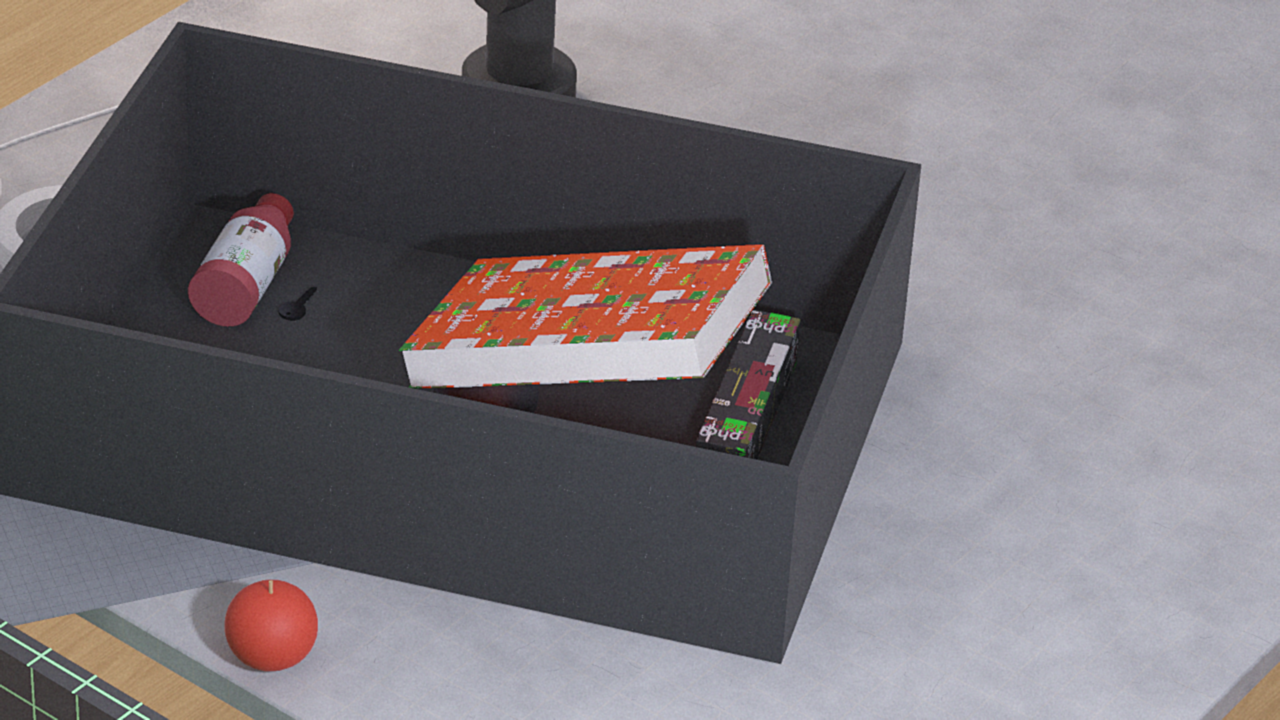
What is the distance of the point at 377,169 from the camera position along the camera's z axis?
313.3 cm

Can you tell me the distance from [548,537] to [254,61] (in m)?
0.537

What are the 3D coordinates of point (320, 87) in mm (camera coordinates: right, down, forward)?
(-251, -214, 3101)

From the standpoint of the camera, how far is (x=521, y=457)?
2.748 meters

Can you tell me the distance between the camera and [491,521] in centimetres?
278.9

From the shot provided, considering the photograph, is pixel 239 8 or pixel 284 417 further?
pixel 239 8

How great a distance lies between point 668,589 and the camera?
9.126ft

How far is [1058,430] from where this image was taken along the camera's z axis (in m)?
3.029

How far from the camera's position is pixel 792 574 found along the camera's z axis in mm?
2758

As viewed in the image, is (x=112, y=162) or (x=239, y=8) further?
(x=239, y=8)

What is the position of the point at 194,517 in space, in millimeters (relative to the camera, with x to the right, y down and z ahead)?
(-323, 114, 2864)

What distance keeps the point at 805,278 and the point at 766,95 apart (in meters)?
0.343

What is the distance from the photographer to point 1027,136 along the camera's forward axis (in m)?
3.351

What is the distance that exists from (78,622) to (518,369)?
1427 millimetres

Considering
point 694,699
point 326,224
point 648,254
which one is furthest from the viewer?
point 326,224

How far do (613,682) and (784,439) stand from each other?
304 millimetres

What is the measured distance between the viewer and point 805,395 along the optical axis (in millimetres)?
3039
